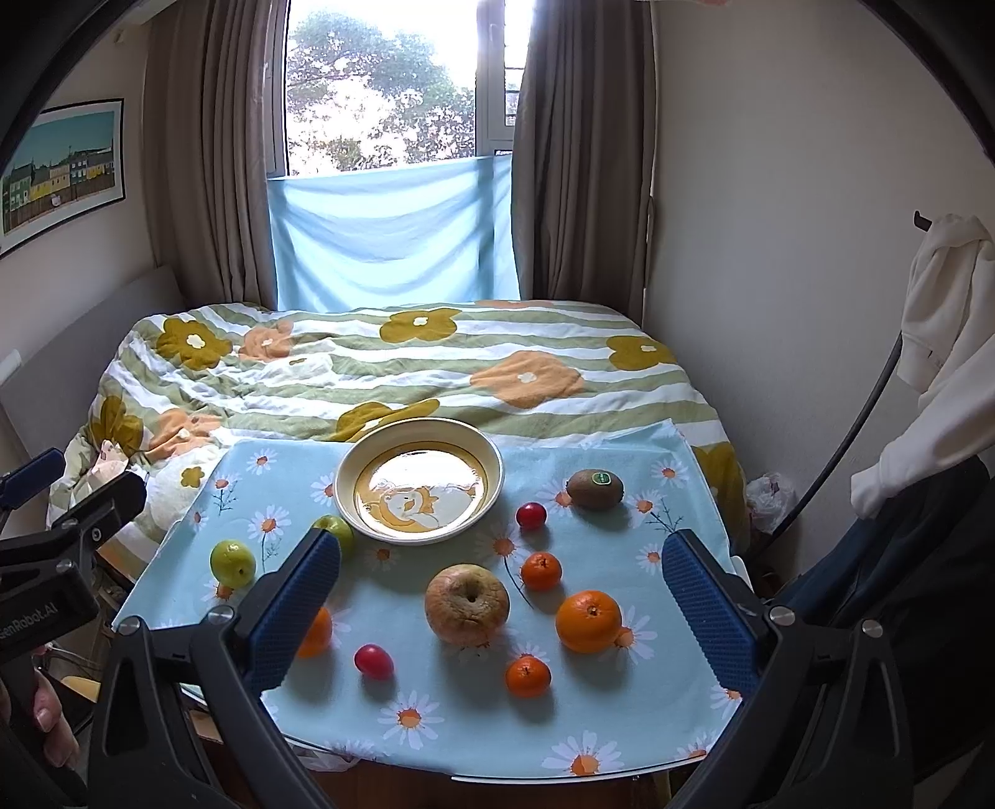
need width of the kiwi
6.7 centimeters
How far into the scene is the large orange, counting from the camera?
28.0 centimeters
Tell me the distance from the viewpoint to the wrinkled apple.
28.0 centimeters
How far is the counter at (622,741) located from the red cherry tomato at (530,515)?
25.0 centimeters
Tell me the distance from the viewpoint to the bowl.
45.9 centimeters
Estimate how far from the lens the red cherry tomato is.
39.8 centimeters
